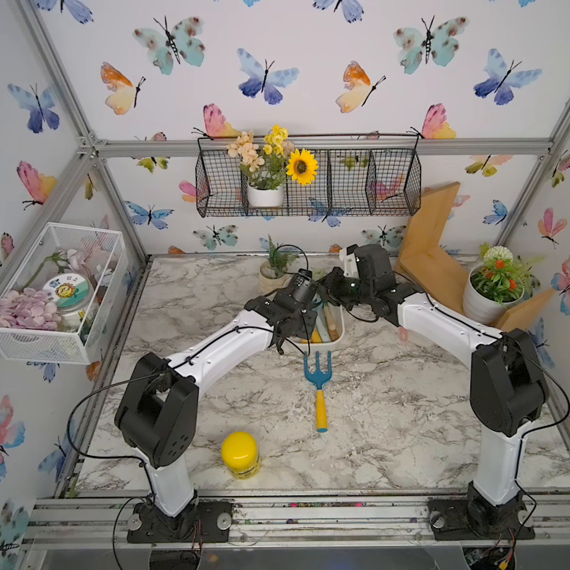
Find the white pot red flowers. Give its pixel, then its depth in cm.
(501, 281), 84.1 cm
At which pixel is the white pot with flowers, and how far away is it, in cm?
(264, 165), 88.1 cm
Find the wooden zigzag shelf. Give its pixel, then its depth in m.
(442, 274), 1.089 m
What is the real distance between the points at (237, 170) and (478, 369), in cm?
67.8
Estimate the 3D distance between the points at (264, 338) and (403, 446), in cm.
47.8
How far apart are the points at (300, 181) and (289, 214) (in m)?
0.144
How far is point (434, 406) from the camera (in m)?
0.912
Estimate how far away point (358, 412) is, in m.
0.901
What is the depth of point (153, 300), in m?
1.129
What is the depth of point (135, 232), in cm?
117.8
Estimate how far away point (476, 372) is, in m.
0.520
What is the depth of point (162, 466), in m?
0.476
